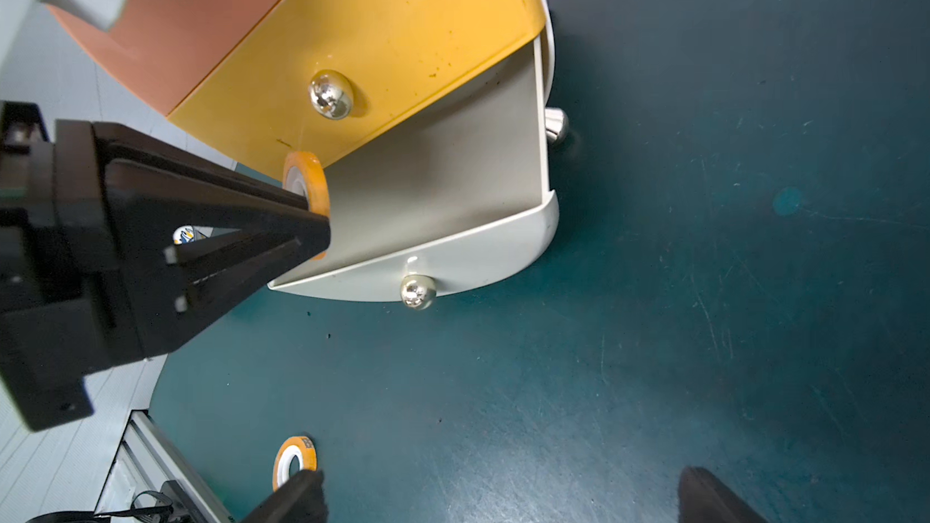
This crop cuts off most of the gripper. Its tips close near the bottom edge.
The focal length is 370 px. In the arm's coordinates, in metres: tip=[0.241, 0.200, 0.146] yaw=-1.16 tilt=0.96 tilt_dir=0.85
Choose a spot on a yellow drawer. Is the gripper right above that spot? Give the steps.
Yellow drawer: at (409, 25)
Going straight down, the gripper lands at: (629, 472)
Error right in the picture ~ -0.049 m
Error up in the picture ~ 0.190 m
Picture right, in the arm's axes = (cos(yaw), sin(yaw)) = (cos(-1.16), sin(-1.16)) = (0.399, -0.917)
Picture up, in the arm's axes = (-sin(yaw), cos(yaw)) = (0.917, 0.399)
Move = error right * picture right + error up * picture up = -0.049 * (0.399, -0.917) + 0.190 * (0.917, 0.399) = (0.155, 0.121) m
Goal = tip + move = (0.241, 0.200) + (0.155, 0.121) = (0.396, 0.321) m
Length of the move = sqrt(0.155**2 + 0.121**2) = 0.197 m
Lined up (within 0.02 m)? 0.197 >= 0.02, so no
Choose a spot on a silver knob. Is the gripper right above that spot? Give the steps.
Silver knob: at (331, 88)
Going straight down, the gripper lands at: (629, 472)
Error right in the picture ~ -0.098 m
Error up in the picture ~ 0.175 m
Picture right, in the arm's axes = (cos(yaw), sin(yaw)) = (cos(-1.16), sin(-1.16)) = (0.399, -0.917)
Picture up, in the arm's axes = (-sin(yaw), cos(yaw)) = (0.917, 0.399)
Move = error right * picture right + error up * picture up = -0.098 * (0.399, -0.917) + 0.175 * (0.917, 0.399) = (0.121, 0.160) m
Goal = tip + move = (0.241, 0.200) + (0.121, 0.160) = (0.362, 0.360) m
Length of the move = sqrt(0.121**2 + 0.160**2) = 0.201 m
Lined up (within 0.02 m)? 0.201 >= 0.02, so no
